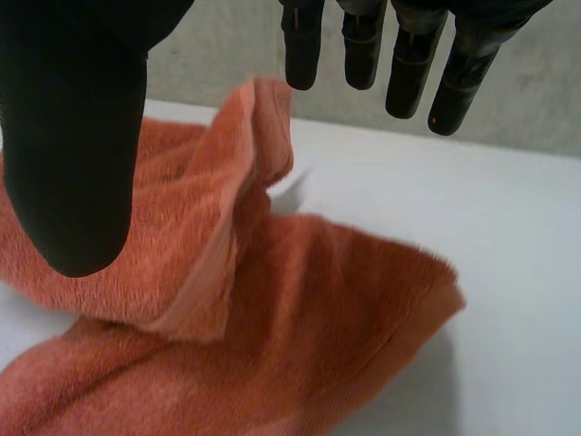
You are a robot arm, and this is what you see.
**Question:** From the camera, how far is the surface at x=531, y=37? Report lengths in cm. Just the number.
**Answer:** 53.3

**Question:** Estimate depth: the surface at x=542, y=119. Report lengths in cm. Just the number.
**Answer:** 57.3

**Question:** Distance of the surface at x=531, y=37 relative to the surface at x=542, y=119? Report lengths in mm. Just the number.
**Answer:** 123

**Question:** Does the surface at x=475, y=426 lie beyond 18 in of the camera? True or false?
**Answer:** False.

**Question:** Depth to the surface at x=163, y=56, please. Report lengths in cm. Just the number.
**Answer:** 73.7

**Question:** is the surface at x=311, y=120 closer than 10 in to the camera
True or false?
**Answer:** False.

